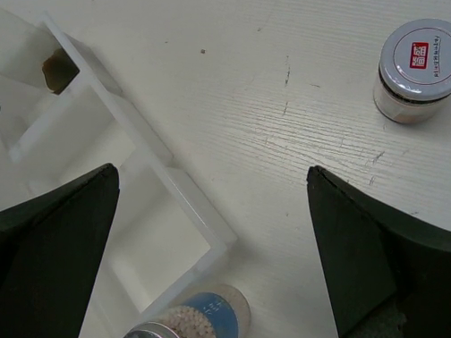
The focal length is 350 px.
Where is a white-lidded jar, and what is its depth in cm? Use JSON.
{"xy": [427, 56], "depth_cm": 25.7}
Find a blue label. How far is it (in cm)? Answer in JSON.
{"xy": [210, 304], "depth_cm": 30.5}
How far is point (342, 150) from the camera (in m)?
0.356
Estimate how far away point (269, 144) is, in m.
0.383
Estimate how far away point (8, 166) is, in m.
0.507
